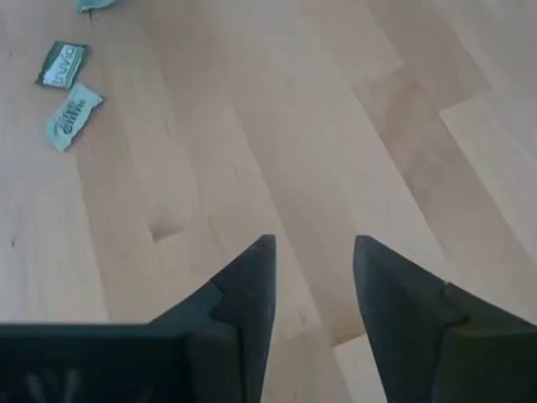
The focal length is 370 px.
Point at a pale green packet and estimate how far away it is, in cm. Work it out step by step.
Location: (68, 119)
Opposite edges: (51, 142), (90, 90)
Size in pixels = √((90 − 51)² + (142 − 90)²) = 65 px
Real size ≈ 5.7 cm
Depth = focal length × real size / size in pixels = 370 × 5.7 / 65 = 32.4 cm
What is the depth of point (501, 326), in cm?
6.0
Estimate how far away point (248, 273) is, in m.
0.079
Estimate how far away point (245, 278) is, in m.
0.077
